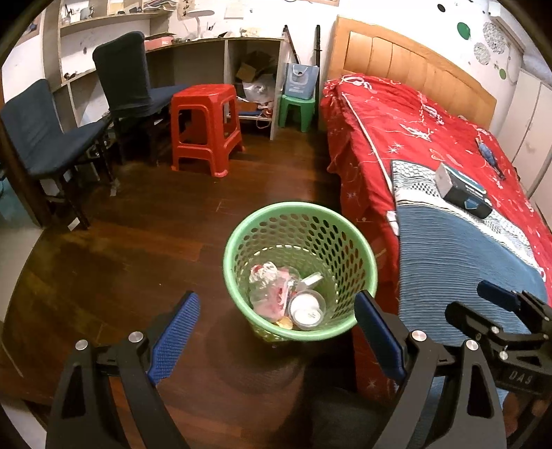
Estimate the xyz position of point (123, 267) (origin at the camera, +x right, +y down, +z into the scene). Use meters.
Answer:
(-0.621, 0.169, 0.703)

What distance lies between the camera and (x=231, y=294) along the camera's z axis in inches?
11.94

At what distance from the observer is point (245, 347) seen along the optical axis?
0.59 meters

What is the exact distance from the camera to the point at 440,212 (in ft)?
1.08

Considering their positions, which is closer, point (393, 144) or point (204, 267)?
point (393, 144)

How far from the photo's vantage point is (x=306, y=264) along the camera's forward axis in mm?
556

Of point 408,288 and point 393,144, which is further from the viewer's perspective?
point 393,144

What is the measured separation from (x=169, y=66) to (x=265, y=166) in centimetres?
147.2

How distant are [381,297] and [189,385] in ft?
1.95

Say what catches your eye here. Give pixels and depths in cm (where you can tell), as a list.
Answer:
- green perforated basket (296, 207): 42.9 cm
- red stool (206, 120)
- round white container (305, 310): 47.0 cm
- green stool (307, 105): 145.3 cm
- pink wrapper (276, 294): 49.5 cm
- red cover (397, 137): 56.4 cm

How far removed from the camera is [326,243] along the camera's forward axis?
47.7cm

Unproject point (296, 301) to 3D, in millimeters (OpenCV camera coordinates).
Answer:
(50, 183, 488)

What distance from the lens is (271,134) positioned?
4.724ft

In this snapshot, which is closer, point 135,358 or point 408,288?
point 135,358

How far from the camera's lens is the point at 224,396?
0.47 meters

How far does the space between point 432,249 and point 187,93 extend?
44.92 inches

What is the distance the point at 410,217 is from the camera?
0.34 metres

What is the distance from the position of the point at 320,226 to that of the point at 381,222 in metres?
0.13
